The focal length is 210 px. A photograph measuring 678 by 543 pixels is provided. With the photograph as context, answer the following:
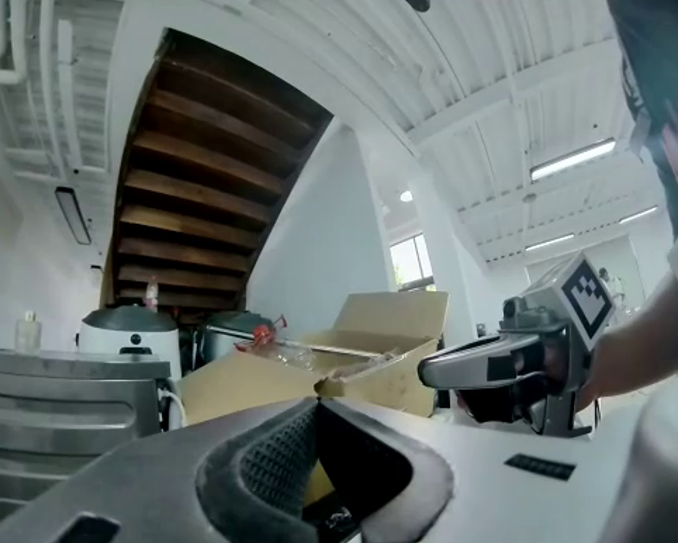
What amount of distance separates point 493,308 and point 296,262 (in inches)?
234.15

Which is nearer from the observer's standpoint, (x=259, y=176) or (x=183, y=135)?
(x=183, y=135)

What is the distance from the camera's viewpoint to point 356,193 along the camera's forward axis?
1386 mm

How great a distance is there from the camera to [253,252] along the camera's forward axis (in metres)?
1.972

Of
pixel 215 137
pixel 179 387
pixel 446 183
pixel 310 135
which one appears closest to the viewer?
pixel 179 387

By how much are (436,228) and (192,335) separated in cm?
233.2

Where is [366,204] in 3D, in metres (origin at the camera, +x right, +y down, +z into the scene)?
(0.175, -0.421, 1.321)

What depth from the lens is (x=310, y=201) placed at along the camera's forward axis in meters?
1.679

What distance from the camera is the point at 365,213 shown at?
1.317 meters

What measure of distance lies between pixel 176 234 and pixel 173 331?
37.13 inches

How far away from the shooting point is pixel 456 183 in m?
2.579

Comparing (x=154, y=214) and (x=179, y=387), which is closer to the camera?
(x=179, y=387)

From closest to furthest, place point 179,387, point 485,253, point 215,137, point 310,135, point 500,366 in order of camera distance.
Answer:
1. point 500,366
2. point 179,387
3. point 215,137
4. point 310,135
5. point 485,253

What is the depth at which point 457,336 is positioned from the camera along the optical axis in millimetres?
1547

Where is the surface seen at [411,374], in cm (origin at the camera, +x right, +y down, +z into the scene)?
(21.8, 29.8, 56.9)

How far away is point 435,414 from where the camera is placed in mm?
695

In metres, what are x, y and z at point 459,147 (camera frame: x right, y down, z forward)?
(1.299, -1.342, 2.006)

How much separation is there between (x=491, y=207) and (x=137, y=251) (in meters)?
4.411

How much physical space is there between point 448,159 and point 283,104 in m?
1.826

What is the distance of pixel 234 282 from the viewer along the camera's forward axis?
2097mm

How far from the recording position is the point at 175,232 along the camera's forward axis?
1429 millimetres

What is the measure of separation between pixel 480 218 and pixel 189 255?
393.9 cm

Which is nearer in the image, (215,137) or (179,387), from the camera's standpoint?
(179,387)
